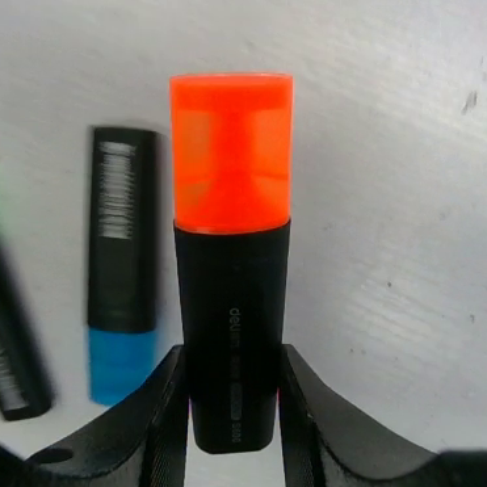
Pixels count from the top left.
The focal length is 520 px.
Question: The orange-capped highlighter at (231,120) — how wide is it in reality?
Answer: About 2.5 cm

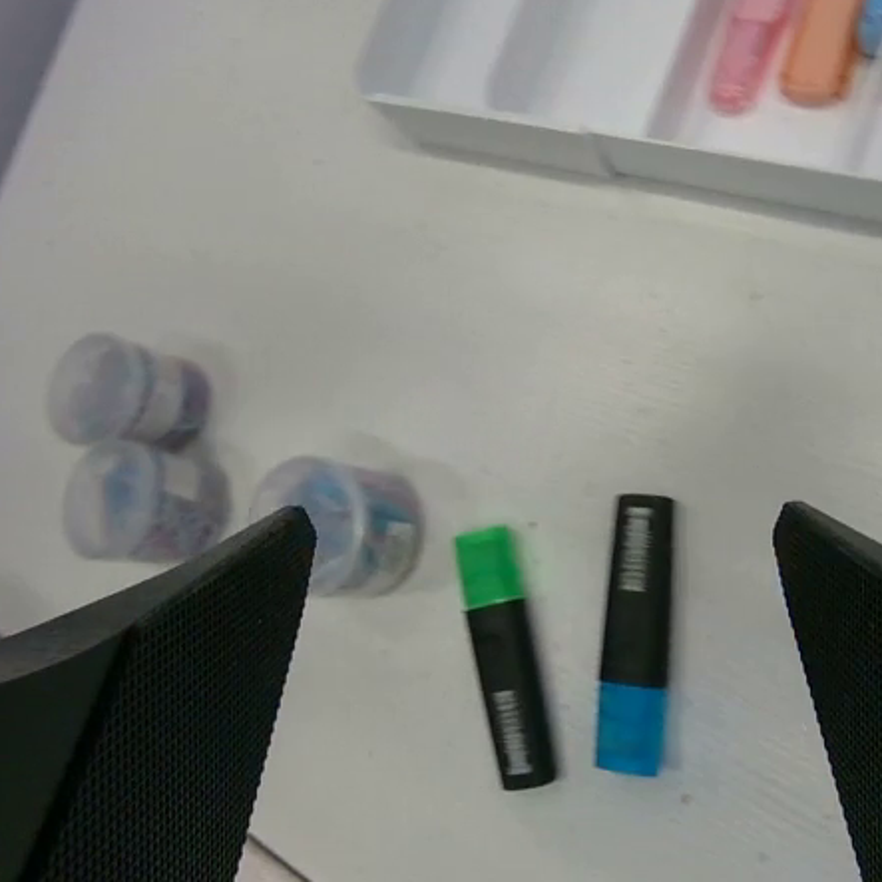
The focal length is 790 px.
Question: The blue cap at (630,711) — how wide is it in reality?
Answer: About 2.5 cm

